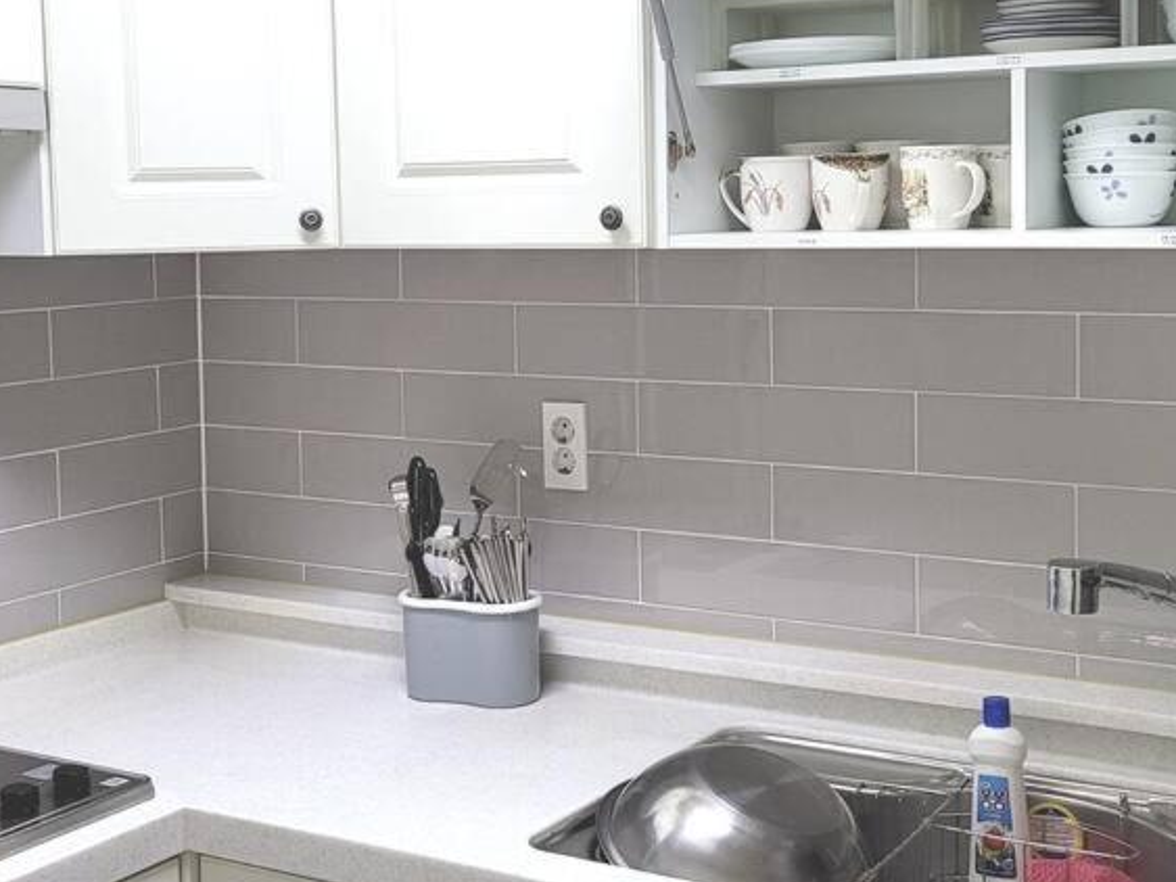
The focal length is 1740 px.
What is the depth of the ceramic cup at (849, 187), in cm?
190.4
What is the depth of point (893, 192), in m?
2.031
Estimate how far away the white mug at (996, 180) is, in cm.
191.7
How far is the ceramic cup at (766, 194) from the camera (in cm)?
195.0
